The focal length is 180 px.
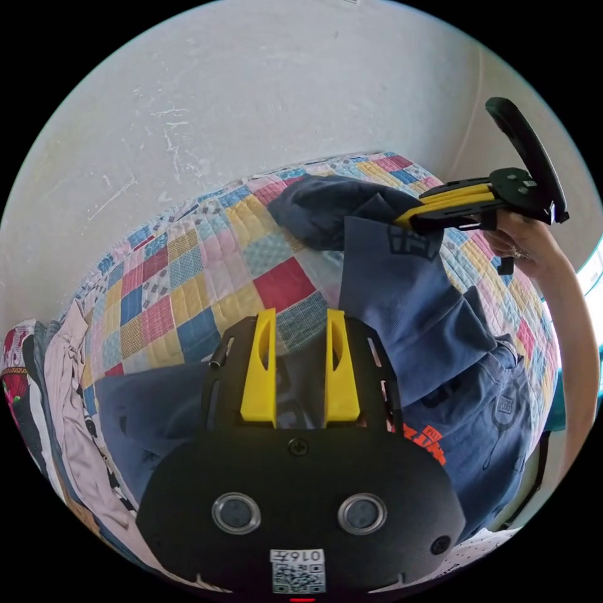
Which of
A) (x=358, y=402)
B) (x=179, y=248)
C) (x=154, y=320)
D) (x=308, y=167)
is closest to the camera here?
(x=358, y=402)

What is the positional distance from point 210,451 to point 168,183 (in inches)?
19.43

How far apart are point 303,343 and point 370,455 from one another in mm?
165

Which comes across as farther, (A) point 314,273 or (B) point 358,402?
(A) point 314,273

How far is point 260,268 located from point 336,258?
0.114m

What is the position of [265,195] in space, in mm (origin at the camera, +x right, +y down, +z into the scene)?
(-83, -234, 324)

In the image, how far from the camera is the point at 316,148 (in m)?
0.374

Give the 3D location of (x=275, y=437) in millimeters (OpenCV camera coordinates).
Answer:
(-10, 43, 48)

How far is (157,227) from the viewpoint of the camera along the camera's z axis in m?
0.323

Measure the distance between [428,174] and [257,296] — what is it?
2.013ft

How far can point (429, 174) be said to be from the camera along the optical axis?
1.235ft

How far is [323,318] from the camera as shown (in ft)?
0.711

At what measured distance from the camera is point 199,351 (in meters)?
0.210

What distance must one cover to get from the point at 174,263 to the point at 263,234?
0.597 ft

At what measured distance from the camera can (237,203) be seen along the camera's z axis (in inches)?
12.81

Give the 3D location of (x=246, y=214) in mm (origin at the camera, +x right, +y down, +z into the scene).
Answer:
(-113, -181, 307)

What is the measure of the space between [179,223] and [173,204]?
68 millimetres

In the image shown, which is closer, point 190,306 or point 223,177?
point 190,306

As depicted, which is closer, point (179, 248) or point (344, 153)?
point (179, 248)

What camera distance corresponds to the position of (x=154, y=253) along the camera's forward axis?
11.69 inches

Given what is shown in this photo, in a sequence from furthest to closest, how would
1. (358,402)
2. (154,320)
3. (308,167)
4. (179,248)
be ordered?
1. (308,167)
2. (179,248)
3. (154,320)
4. (358,402)

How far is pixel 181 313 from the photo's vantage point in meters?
0.235

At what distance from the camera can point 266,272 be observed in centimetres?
24.9
